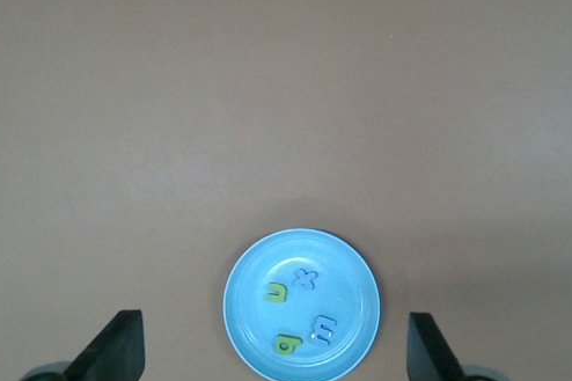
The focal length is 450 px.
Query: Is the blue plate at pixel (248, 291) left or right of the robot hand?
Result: Left, judging by the image.
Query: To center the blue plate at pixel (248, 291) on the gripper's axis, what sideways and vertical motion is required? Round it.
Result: Move the gripper 6 centimeters left and 14 centimeters down.
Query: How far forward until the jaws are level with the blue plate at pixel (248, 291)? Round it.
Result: Approximately 41 centimeters.
